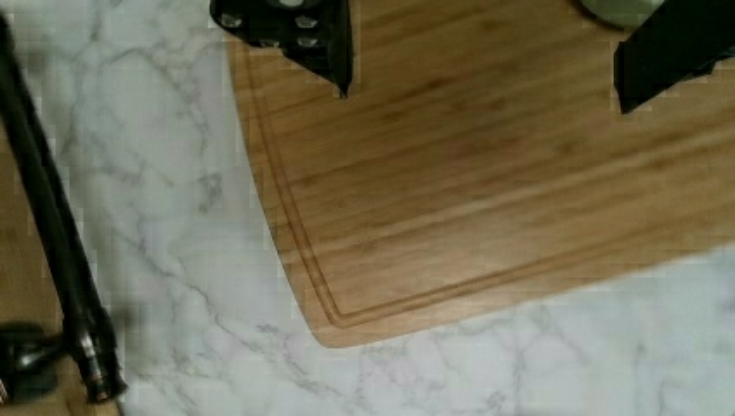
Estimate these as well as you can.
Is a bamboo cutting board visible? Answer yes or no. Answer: Yes.
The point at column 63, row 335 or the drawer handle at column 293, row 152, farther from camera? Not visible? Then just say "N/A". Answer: N/A
